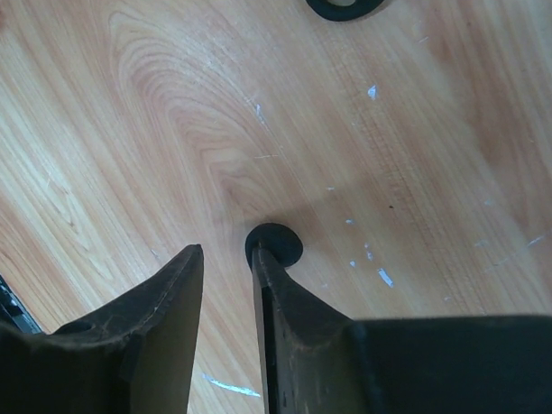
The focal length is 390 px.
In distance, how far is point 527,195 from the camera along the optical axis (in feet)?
0.424

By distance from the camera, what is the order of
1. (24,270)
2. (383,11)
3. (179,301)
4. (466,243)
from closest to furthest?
(179,301)
(383,11)
(466,243)
(24,270)

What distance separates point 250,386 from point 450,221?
0.129 m

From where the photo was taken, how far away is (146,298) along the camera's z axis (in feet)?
0.294

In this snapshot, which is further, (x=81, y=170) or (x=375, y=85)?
(x=81, y=170)

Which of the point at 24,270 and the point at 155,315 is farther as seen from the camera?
the point at 24,270

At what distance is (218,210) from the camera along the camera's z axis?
163 mm

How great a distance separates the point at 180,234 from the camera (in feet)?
0.571

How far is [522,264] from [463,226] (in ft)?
0.077

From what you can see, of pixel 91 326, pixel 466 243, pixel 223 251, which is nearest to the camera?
pixel 91 326

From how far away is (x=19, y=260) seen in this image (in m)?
0.214

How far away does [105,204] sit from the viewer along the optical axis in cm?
17.9

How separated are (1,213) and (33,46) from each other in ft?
0.325

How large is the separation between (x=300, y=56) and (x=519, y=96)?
0.220 feet

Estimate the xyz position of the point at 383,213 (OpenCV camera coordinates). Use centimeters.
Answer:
(3.9, 0.2, 14.4)

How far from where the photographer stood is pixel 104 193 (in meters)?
0.177

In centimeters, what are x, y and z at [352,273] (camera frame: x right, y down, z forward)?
(3.0, 2.7, 15.7)

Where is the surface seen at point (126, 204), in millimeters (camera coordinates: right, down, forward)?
(-70, -1, 176)

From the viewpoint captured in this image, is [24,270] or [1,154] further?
[24,270]

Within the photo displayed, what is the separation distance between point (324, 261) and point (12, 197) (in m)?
0.167

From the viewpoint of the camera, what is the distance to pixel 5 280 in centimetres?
22.5

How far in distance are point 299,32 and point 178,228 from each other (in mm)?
96

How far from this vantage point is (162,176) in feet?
0.540
